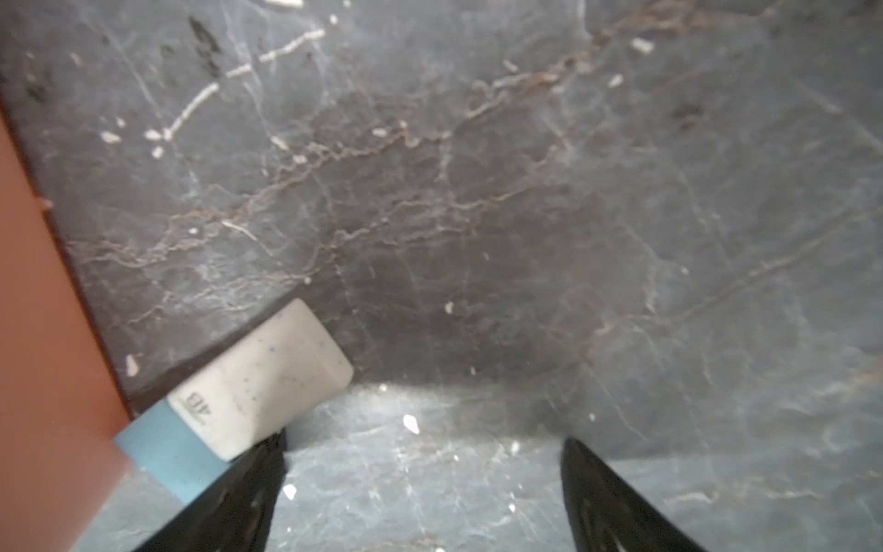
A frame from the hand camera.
Work out how far left or right the white eraser at column 267, row 378 is from the claw. I need it in mm. Answer in a sentence.
Answer:
It's 48 millimetres to the left.
In gripper-forward terms, how far away is the white eraser at column 267, row 378 from the tips? I need it in mm. Tell me briefly.
Answer:
Close to 7 millimetres.
How far would the fingers have to move in a straight line to touch the blue eraser at column 168, row 453? I need it in mm. Tell me briefly.
Answer:
79 millimetres away.
